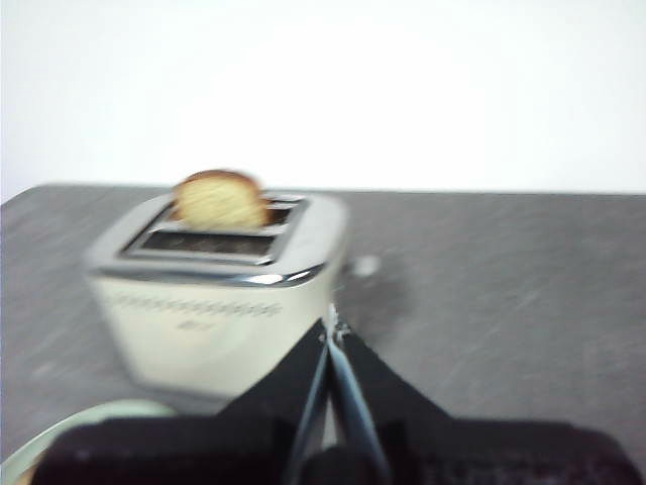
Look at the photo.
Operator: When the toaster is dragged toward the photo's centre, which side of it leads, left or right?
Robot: right
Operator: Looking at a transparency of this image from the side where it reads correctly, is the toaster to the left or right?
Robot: left
